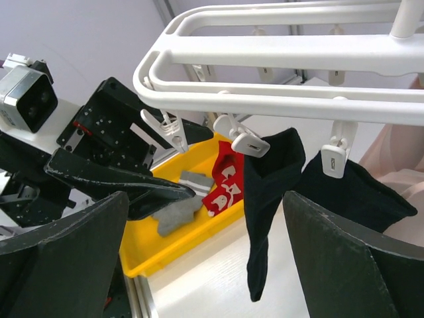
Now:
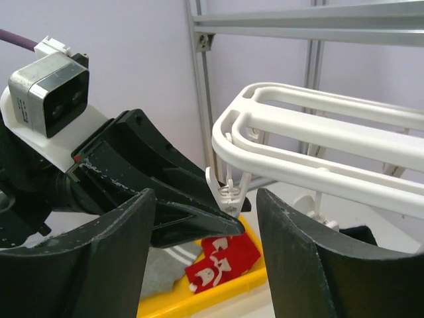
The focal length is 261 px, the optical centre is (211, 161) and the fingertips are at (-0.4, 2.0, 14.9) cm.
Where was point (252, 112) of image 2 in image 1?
[171, 49]
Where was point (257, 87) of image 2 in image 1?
[183, 17]
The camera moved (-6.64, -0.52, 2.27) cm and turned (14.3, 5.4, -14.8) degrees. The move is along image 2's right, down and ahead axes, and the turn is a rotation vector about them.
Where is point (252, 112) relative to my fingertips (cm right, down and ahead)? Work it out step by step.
Same point in image 1: (171, 49)
Lens distortion: small
Without the rotation = (171, 49) rotated by (-14.3, -5.4, 14.8) degrees = (170, 109)
Shift in x = 170 - 252 = -82 px
Pixels from centre = 170 - 211 = -41 px
Depth = (focal length * move right - pixels from centre * move ahead) / shift = (261 * (-6.64) - (-41) * 2.27) / (-82) = (-1733.04 - (-93.07)) / (-82) = -1639.97 / (-82) = 20.0 cm
Right of the camera = (x - centre x) * depth / focal length = (252 - 211) * 20.0 / 261 = 3.1 cm
Down from the camera = (y - centre y) * depth / focal length = (112 - 161) * 20.0 / 261 = -3.8 cm
From the fingertips = (right, down, depth) - fingertips = (3.1, -3.8, 20.0) - (-0.4, 2.0, 14.9) = (3.5, -5.8, 5.1) cm
If I closed now, would that point be between the fingertips? no
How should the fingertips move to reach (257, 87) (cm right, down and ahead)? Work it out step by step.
Same point in image 1: (183, 17)
Lens distortion: small
Without the rotation = (183, 17) rotated by (-14.3, -5.4, 14.8) degrees = (189, 87)
Shift in x = 189 - 257 = -68 px
Pixels from centre = 189 - 211 = -22 px
Depth = (focal length * move right - pixels from centre * move ahead) / shift = (261 * (-6.64) - (-22) * 2.27) / (-68) = (-1733.04 - (-49.94)) / (-68) = -1683.1 / (-68) = 24.8 cm
Right of the camera = (x - centre x) * depth / focal length = (257 - 211) * 24.8 / 261 = 4.4 cm
Down from the camera = (y - centre y) * depth / focal length = (87 - 161) * 24.8 / 261 = -7.0 cm
From the fingertips = (right, down, depth) - fingertips = (4.4, -7.0, 24.8) - (-0.4, 2.0, 14.9) = (4.8, -9.0, 9.9) cm
If I closed now, would that point be between the fingertips? no
